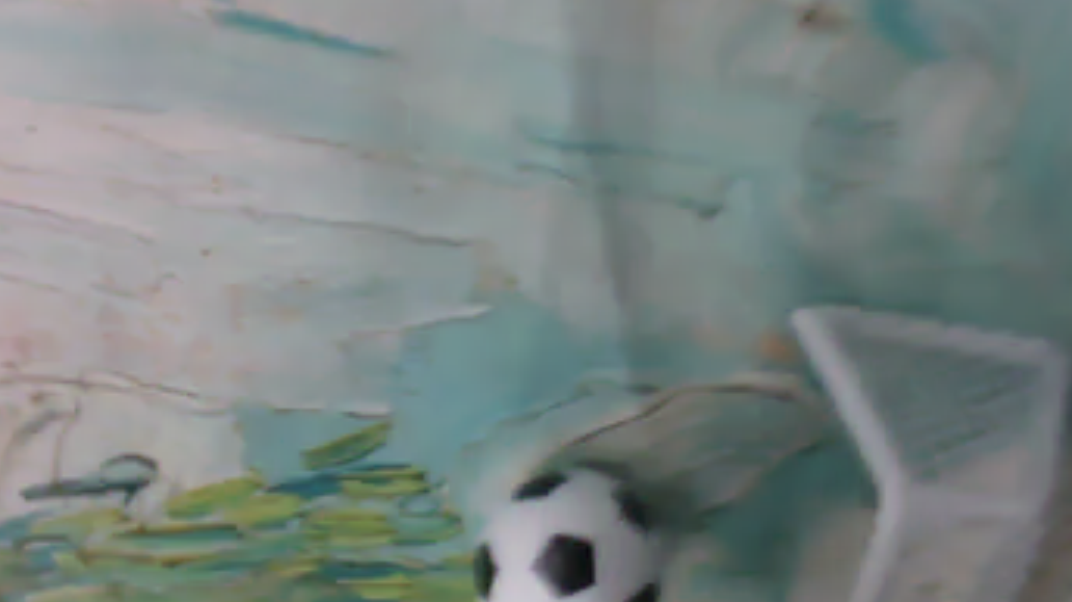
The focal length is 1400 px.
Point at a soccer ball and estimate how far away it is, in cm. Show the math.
Pixel: (568, 553)
Edge pixels: (475, 566), (662, 566)
Apparent size = 662 − 475 = 187 px
True size ≈ 3.5 cm
Distance from the camera = focal length × true size / apparent size = 1400 × 3.5 / 187 = 26.2 cm
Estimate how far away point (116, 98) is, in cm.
26.7
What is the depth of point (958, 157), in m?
0.26
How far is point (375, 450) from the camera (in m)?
0.28
